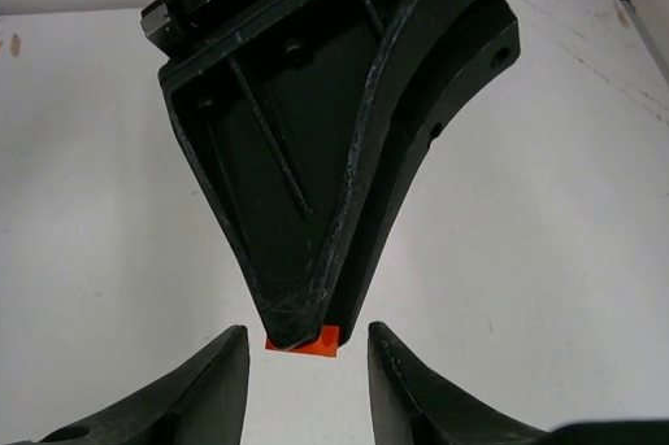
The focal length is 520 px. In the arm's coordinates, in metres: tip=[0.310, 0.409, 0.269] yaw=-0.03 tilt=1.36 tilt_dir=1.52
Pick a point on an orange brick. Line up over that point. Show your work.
Orange brick: pixel (324, 341)
Where the gripper would land: (308, 335)
Offset right in the picture: about 0.005 m
Offset up in the picture: about -0.002 m
Picture right, in the arm's axes = (cos(yaw), sin(yaw)) = (cos(-0.03), sin(-0.03)) = (1.000, -0.030)
Picture up, in the arm's axes = (-sin(yaw), cos(yaw)) = (0.030, 1.000)
Move = offset right * picture right + offset up * picture up = 0.005 * (1.000, -0.030) + (-0.002) * (0.030, 1.000) = (0.005, -0.002) m
Goal = tip + move = (0.310, 0.409) + (0.005, -0.002) = (0.315, 0.407) m
Distance to move = sqrt(0.005^2 + (-0.002)^2) = 0.005 m
Lined up before moving (within 0.02 m)? 0.005 < 0.02, so yes
